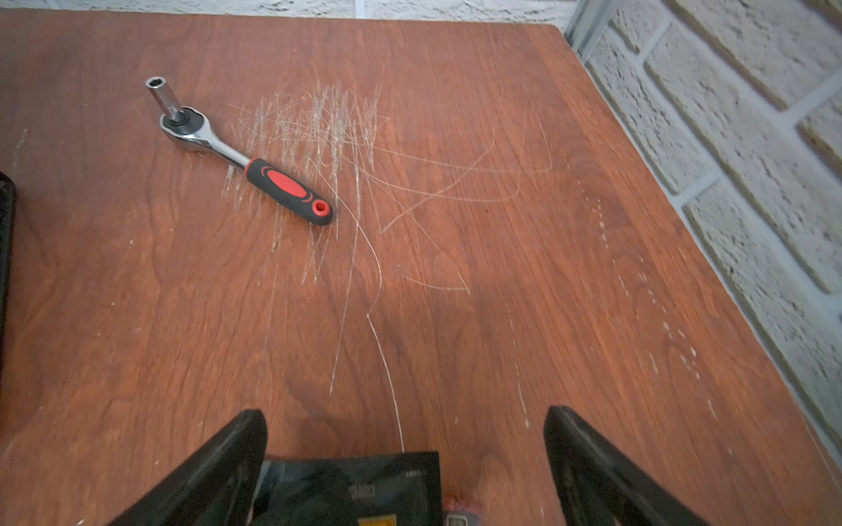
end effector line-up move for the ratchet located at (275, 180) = Left: 86 millimeters, up: 47 millimeters
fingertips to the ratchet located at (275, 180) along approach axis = 121 millimeters
